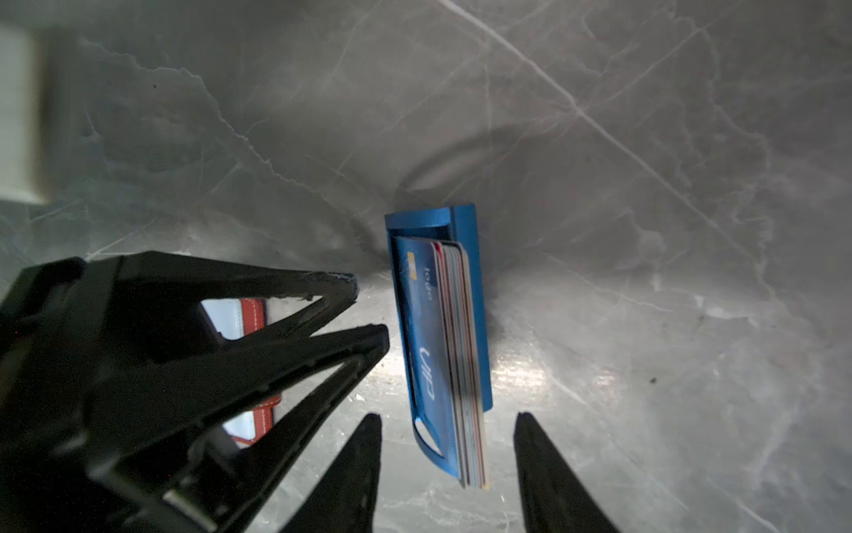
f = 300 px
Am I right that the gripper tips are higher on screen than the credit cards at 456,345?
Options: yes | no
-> no
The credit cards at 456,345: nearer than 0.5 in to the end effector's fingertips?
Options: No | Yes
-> No
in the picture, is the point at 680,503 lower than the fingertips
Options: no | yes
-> yes
